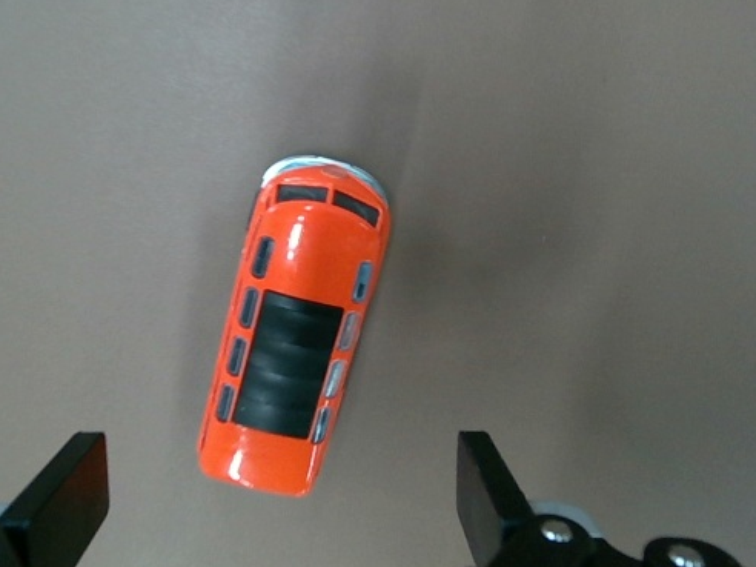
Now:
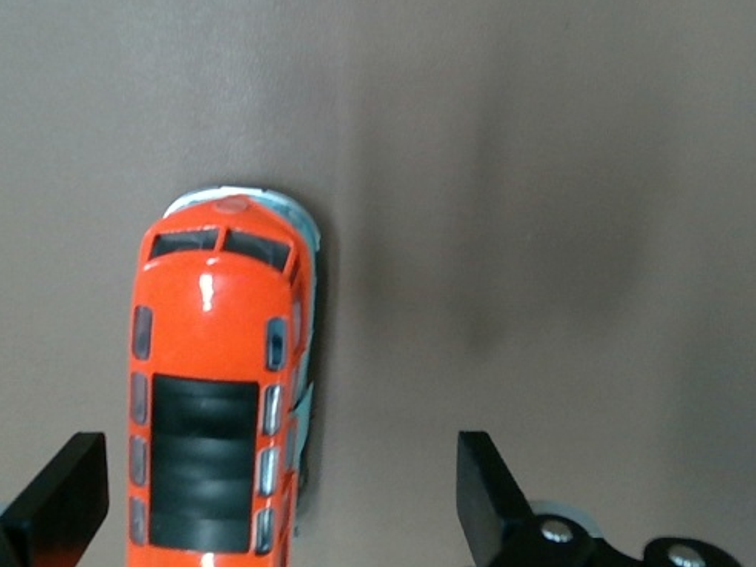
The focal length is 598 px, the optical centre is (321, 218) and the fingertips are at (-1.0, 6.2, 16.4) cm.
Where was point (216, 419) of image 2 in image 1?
[305, 332]
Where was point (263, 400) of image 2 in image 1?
[344, 322]
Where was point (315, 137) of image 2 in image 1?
[395, 130]
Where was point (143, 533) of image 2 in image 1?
[228, 412]
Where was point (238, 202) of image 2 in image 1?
[338, 170]
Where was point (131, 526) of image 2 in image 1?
[218, 407]
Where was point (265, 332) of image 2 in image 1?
[356, 271]
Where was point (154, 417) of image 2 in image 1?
[258, 323]
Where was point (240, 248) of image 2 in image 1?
[344, 204]
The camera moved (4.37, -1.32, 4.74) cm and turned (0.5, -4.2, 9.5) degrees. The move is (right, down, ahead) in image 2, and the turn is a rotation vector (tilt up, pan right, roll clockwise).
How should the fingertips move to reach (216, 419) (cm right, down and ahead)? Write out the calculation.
Same point in image 1: (305, 332)
Lens distortion: small
With the camera's turn undone = (305, 332) rotated by (-0.5, 4.2, -9.5) degrees = (368, 335)
Disparity in x = 368 - 216 = 152 px
Pixels from centre = 368 - 321 = 47 px
Depth = (focal length · move right - pixels from centre · move ahead) / disparity = (598 · 4.37 - 47 · 4.74) / 152 = (2613.26 - 222.78) / 152 = 2390.48 / 152 = 15.7 cm
Right of the camera = (x - centre x) · depth / focal length = (216 - 321) · 15.7 / 598 = -2.8 cm
Down from the camera = (y - centre y) · depth / focal length = (419 - 218) · 15.7 / 598 = 5.3 cm
From the fingertips = (right, down, depth) - fingertips = (-2.8, 5.3, 15.7) - (-1.0, 6.2, 16.4) = (-1.8, -0.9, -0.7) cm
Would closing now pinch that exact spot? maybe
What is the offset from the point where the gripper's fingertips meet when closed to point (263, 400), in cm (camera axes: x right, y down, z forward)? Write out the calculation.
Same point in image 1: (344, 322)
Lens distortion: small
With the camera's turn undone = (344, 322) rotated by (-0.5, 4.2, -9.5) degrees = (405, 319)
Disparity in x = 405 - 263 = 142 px
Pixels from centre = 405 - 321 = 84 px
Depth = (focal length · move right - pixels from centre · move ahead) / disparity = (598 · 4.37 - 84 · 4.74) / 142 = (2613.26 - 398.16) / 142 = 2215.1 / 142 = 15.6 cm
Right of the camera = (x - centre x) · depth / focal length = (263 - 321) · 15.6 / 598 = -1.5 cm
Down from the camera = (y - centre y) · depth / focal length = (400 - 218) · 15.6 / 598 = 4.7 cm
From the fingertips = (right, down, depth) - fingertips = (-1.5, 4.7, 15.6) - (-1.0, 6.2, 16.4) = (-0.5, -1.5, -0.8) cm
Would closing now pinch that exact spot? maybe
